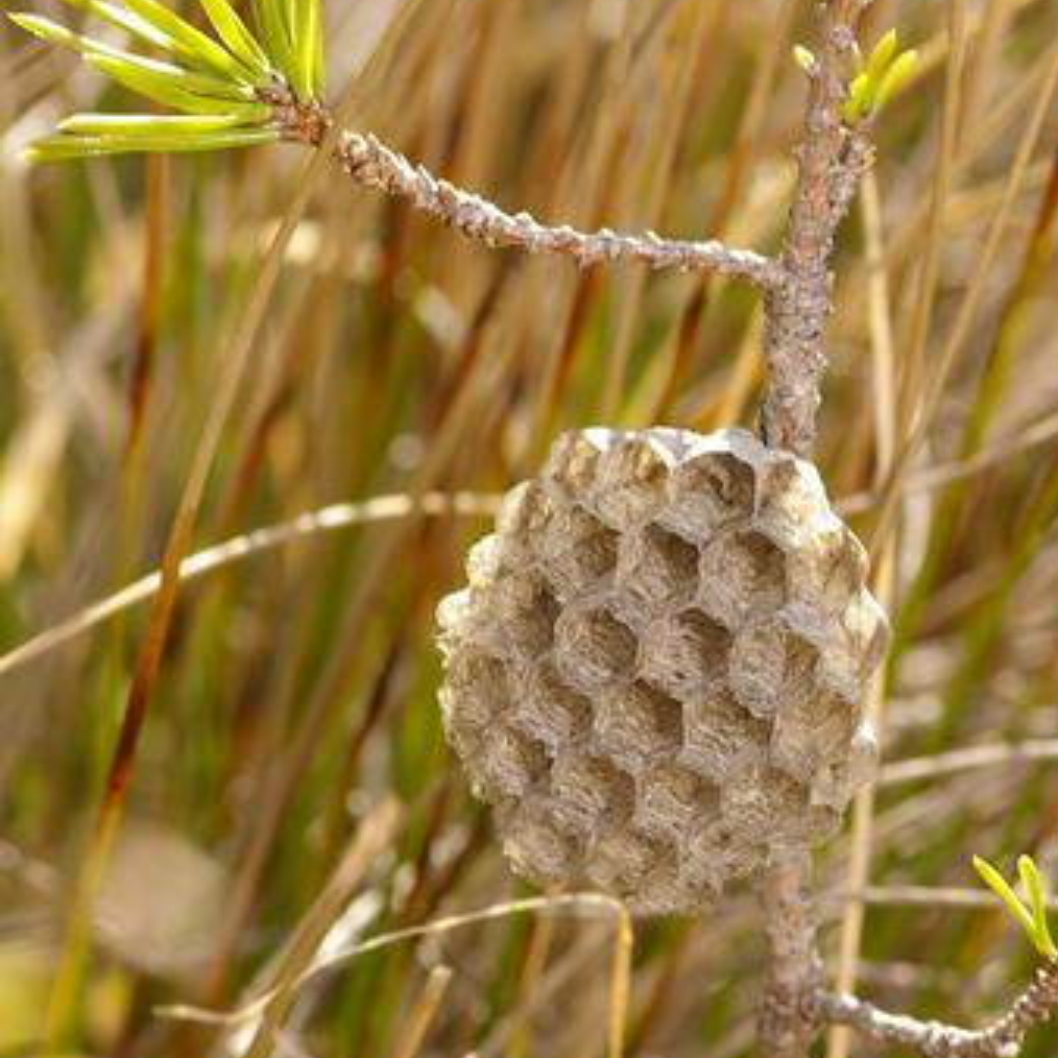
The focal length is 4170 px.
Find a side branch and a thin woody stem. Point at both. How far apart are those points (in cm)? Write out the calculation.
Side branch: pixel (496, 220), depth ≈ 30.4 cm
Thin woody stem: pixel (799, 411), depth ≈ 31.9 cm
Difference across the image ≈ 2.6 cm
Depth difference = 31.9 - 30.4 = 1.5 cm
Distance = sqrt(difference across the image^2 + depth difference^2) = sqrt(2.6^2 + 1.5^2) = 3.0 cm
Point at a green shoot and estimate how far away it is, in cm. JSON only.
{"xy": [208, 51], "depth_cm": 30.7}
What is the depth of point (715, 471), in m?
0.30
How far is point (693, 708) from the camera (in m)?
0.31
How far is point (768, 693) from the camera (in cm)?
30.6
